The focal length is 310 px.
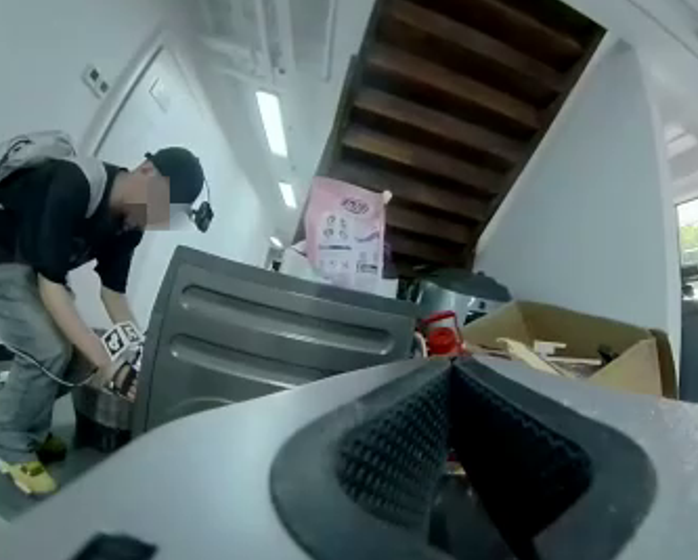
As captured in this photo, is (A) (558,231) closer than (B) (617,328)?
No

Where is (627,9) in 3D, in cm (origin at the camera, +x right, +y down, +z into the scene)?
(126.8, -127.0, 74.1)

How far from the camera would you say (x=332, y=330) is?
66.1 centimetres

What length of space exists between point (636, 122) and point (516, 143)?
2.940 ft

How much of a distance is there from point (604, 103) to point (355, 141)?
1604 millimetres

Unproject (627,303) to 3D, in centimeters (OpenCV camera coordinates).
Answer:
(114.1, 17.1, 102.4)

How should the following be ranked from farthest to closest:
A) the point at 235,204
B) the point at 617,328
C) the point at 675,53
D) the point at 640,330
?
the point at 235,204, the point at 675,53, the point at 617,328, the point at 640,330

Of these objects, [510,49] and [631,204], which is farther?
[510,49]

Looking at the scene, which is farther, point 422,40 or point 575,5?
point 422,40

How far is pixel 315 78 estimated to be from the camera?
2.310 metres

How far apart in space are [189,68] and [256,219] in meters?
2.824

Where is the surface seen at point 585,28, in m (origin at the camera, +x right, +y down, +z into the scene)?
(1.284, -1.420, 1.073)

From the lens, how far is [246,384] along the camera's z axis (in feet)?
2.109

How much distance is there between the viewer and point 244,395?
2.104 feet

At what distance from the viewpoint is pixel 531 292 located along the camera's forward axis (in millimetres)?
1771

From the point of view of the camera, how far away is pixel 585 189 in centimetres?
133.3

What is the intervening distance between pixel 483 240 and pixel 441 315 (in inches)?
80.12

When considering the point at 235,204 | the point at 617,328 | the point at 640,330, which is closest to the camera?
the point at 640,330

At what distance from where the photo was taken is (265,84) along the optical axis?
2468 mm

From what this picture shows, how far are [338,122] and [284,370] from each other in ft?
5.701

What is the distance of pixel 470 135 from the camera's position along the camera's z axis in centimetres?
178.3

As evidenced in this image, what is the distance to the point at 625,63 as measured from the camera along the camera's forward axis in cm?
99.2

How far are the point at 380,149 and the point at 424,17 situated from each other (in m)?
0.894
